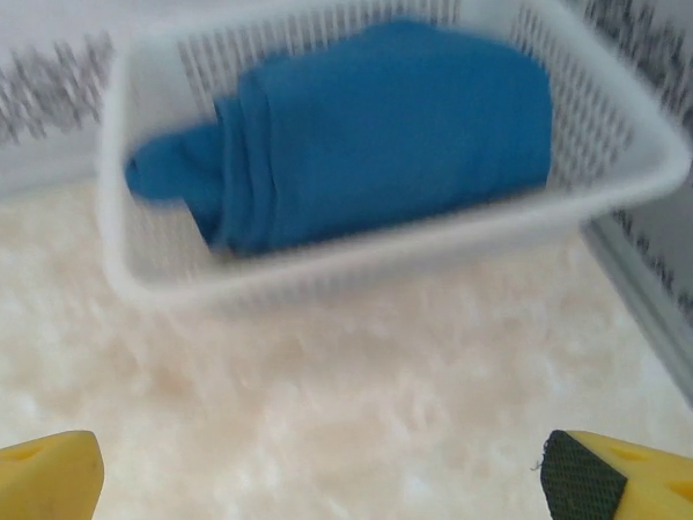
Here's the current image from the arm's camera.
**State the distance between the gripper fingertips and the white basket at 398,249. Give it in millimeters.**
175 millimetres

**fingertips—the long pants at 381,127 distance, in millimeters?**
252 millimetres

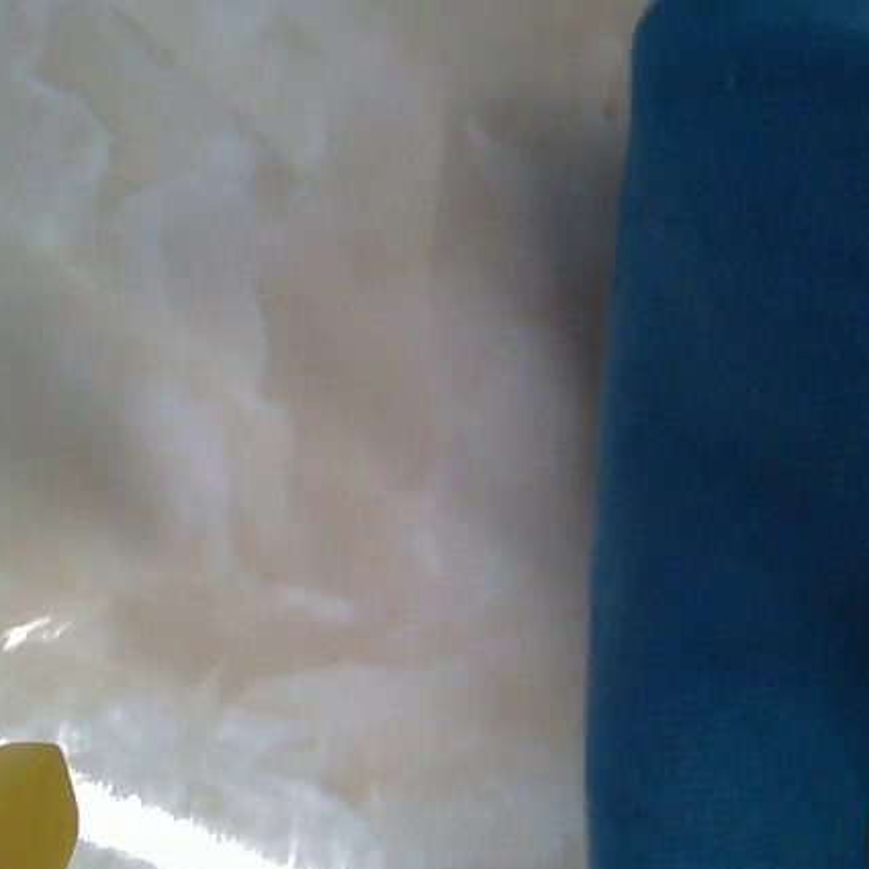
**State the distance between the gripper fingertips and the pants at 853,409. Give it in millimeters.**
61 millimetres

